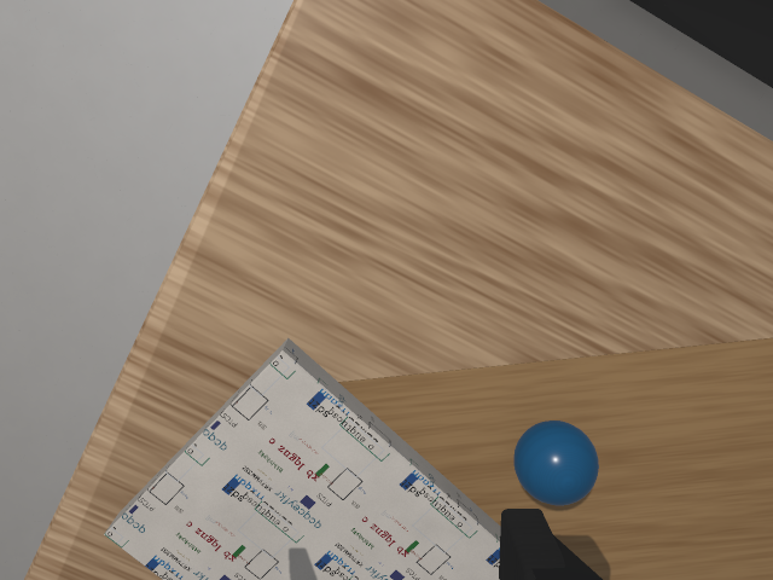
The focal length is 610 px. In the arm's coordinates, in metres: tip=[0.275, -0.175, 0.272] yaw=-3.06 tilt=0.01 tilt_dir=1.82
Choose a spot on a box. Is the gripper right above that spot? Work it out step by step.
Box: at (303, 494)
Going straight down, the gripper lands at: (323, 299)
Error right in the image: about -0.011 m
Error up in the image: about -0.092 m
Image right, in the arm's axes = (cos(yaw), sin(yaw)) = (cos(-3.06), sin(-3.06)) = (-0.997, -0.082)
Image up, in the arm's axes = (-sin(yaw), cos(yaw)) = (0.082, -0.997)
Move = error right * image right + error up * image up = -0.011 * (-0.997, -0.082) + (-0.092) * (0.082, -0.997) = (0.003, 0.093) m
Goal = tip + move = (0.275, -0.175) + (0.003, 0.093) = (0.278, -0.082) m
Length of the move = sqrt(0.003^2 + 0.093^2) = 0.093 m
Lined up (within 0.02 m)? 0.093 >= 0.02, so no
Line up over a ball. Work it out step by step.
Ball: at (556, 463)
Going straight down, the gripper lands at: (323, 299)
Error right in the image: about 0.107 m
Error up in the image: about -0.068 m
Image right, in the arm's axes = (cos(yaw), sin(yaw)) = (cos(-3.06), sin(-3.06)) = (-0.997, -0.082)
Image up, in the arm's axes = (-sin(yaw), cos(yaw)) = (0.082, -0.997)
Move = error right * image right + error up * image up = 0.107 * (-0.997, -0.082) + (-0.068) * (0.082, -0.997) = (-0.112, 0.059) m
Goal = tip + move = (0.275, -0.175) + (-0.112, 0.059) = (0.163, -0.116) m
Length of the move = sqrt((-0.112)^2 + 0.059^2) = 0.127 m
Lined up before the move (within 0.02 m)? 0.127 >= 0.02, so no
